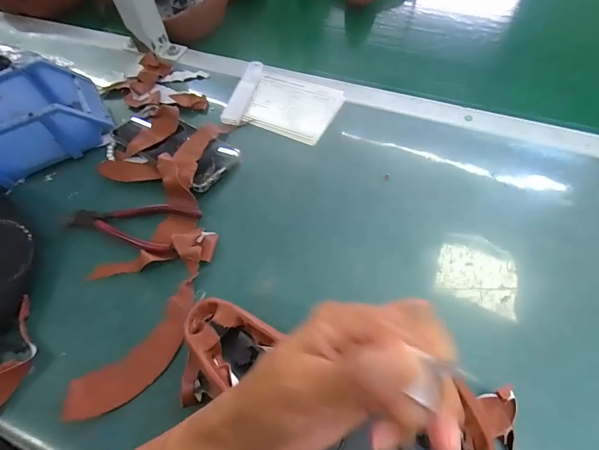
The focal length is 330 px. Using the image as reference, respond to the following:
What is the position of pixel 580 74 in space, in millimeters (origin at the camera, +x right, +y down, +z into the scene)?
(630, -337, 746)

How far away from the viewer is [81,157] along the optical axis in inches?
17.58

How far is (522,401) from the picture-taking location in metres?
0.406

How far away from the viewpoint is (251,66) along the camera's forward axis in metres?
0.510

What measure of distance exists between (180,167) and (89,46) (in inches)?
16.06

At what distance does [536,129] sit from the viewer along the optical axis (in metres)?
0.422

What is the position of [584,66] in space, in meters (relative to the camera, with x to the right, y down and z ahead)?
(0.628, -0.348, 0.734)

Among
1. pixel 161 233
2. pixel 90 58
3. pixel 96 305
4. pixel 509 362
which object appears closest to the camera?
pixel 96 305

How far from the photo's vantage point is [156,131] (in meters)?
0.433

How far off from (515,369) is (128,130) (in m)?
0.593

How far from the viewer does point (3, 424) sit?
0.290m

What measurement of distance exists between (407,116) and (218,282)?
1.091 feet

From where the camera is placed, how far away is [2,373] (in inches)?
11.57

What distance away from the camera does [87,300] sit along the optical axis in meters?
0.339

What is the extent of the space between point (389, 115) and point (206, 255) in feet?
1.016

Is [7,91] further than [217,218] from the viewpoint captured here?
Yes

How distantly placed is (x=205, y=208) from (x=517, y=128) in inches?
16.05

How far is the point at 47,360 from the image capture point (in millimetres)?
313

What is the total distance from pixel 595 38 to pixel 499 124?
1.646ft

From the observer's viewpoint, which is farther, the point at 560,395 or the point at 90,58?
the point at 90,58

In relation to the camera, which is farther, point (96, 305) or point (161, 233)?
point (161, 233)

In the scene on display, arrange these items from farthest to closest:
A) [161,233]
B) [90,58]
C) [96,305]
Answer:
1. [90,58]
2. [161,233]
3. [96,305]

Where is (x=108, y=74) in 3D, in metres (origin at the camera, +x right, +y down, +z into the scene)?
(-0.364, -0.287, 0.637)
